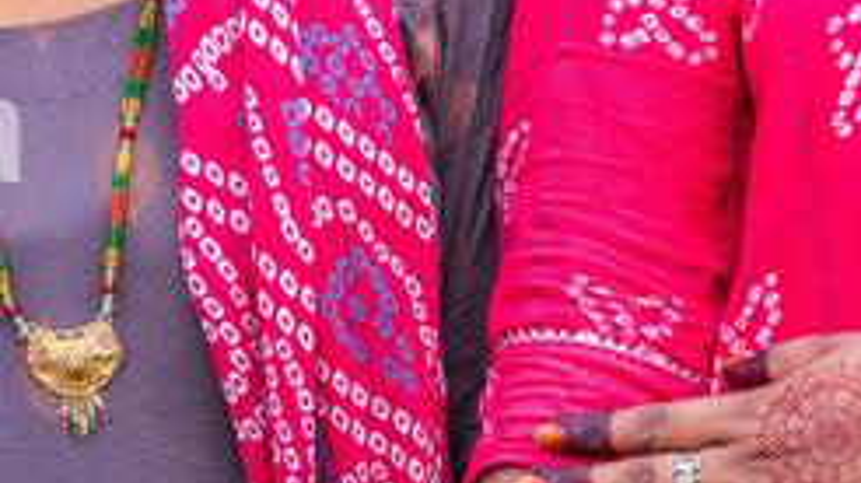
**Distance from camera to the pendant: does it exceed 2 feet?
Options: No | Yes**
Yes

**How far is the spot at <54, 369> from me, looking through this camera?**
4 feet

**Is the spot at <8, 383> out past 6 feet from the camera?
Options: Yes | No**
No

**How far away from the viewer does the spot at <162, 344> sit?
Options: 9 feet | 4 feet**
4 feet

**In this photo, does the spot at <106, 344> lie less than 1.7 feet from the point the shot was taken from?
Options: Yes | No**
No

